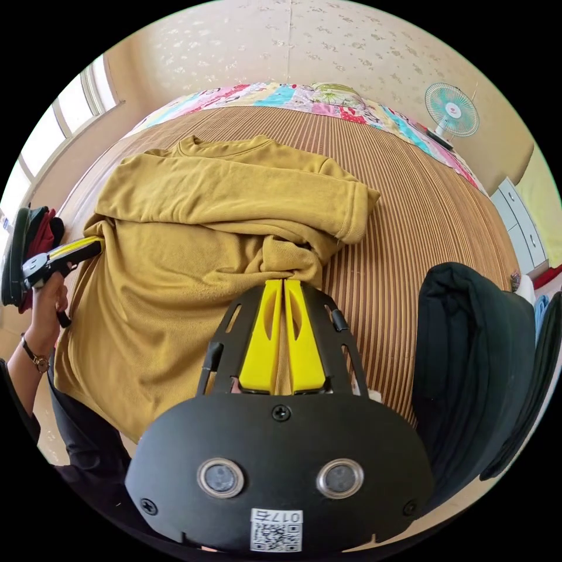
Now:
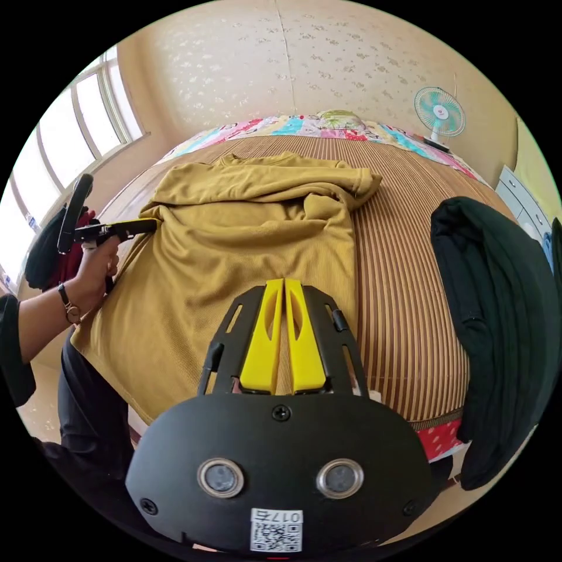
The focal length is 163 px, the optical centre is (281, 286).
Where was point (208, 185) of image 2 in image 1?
[152, 192]
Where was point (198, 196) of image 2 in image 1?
[140, 211]
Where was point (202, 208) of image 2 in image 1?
[144, 230]
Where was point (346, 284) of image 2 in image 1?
hidden
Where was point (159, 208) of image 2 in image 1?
[102, 225]
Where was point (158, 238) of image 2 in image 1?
[102, 270]
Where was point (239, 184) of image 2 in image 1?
[186, 196]
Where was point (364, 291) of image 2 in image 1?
hidden
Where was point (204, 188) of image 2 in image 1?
[146, 198]
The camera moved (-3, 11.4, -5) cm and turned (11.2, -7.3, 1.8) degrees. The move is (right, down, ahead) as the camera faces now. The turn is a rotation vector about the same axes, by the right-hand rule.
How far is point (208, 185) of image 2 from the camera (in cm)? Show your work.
Same point in image 1: (152, 192)
Lens distortion: too large to triangulate
Depth ≈ 29.6 cm
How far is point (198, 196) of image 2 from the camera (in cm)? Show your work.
Same point in image 1: (140, 211)
Lens distortion: too large to triangulate
Depth ≈ 28.0 cm
